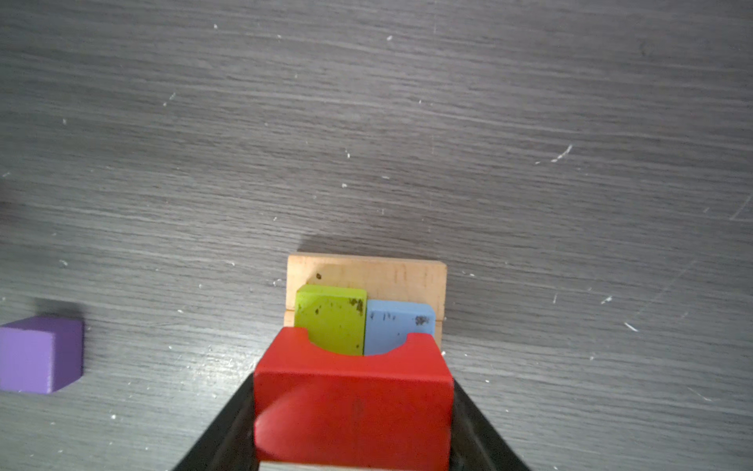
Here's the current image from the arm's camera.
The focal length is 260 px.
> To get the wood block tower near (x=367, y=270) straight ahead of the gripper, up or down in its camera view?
up
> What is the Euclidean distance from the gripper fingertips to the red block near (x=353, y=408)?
0.017 m
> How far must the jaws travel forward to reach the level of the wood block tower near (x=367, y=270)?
0.040 m
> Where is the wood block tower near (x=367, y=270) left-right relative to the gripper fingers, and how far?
right: 0.004 m
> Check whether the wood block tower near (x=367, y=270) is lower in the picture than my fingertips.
no
